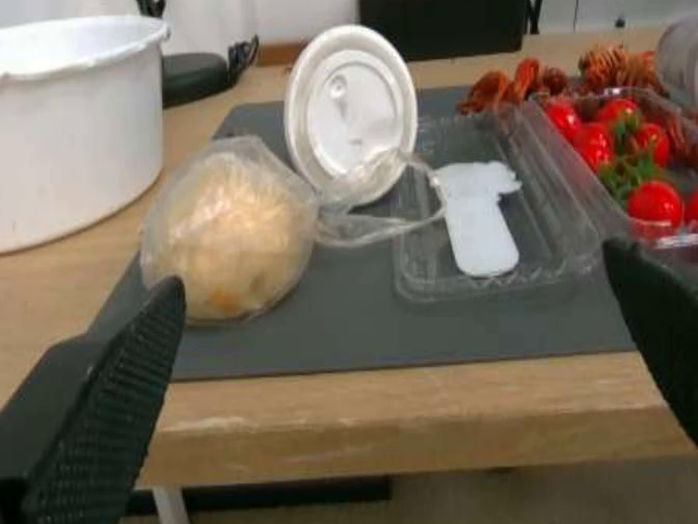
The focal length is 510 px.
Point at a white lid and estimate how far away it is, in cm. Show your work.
Pixel: (350, 107)
Edges: (284, 125), (409, 74)
Apparent size = √((409 − 284)² + (125 − 74)²) = 135 px
Actual size ≈ 8.7 cm
Depth = focal length × actual size / apparent size = 510 × 8.7 / 135 = 32.9 cm
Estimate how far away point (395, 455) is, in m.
0.21
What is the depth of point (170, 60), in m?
0.70
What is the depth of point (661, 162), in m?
0.32
